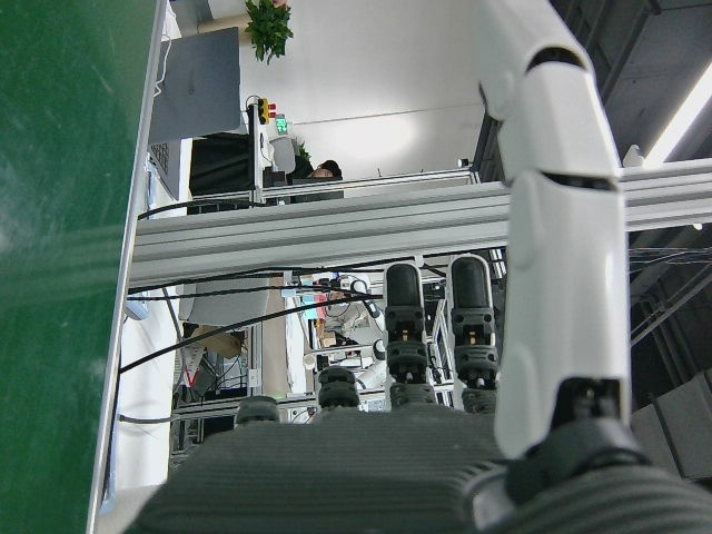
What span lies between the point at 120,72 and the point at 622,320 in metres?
0.376

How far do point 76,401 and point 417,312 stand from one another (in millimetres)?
175

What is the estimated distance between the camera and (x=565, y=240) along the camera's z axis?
79mm

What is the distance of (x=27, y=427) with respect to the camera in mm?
215

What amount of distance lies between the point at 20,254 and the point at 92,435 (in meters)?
0.104

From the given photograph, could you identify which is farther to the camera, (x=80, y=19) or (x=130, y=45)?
(x=130, y=45)

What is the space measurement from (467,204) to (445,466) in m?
0.428

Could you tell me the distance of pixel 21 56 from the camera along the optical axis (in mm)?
237

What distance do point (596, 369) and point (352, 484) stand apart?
0.039 m

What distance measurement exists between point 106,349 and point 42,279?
0.070 metres

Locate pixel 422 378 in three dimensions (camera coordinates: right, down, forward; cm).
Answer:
(3.0, 5.0, 24.1)

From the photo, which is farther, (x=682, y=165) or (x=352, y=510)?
(x=682, y=165)

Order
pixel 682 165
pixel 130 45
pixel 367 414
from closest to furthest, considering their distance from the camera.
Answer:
pixel 367 414 → pixel 130 45 → pixel 682 165

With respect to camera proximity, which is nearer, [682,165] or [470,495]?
[470,495]

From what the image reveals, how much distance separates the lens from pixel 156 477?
38.03 inches

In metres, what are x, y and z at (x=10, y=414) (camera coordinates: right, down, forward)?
(-0.139, 0.057, 0.205)

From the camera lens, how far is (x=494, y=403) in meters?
0.224

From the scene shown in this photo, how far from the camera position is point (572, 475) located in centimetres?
7.0

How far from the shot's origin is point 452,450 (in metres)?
0.084

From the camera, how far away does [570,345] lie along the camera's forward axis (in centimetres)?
7.4

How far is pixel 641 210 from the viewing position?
48.7cm

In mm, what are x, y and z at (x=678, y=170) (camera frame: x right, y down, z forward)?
(309, -97, 496)

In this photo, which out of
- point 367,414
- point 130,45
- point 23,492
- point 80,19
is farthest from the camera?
point 130,45
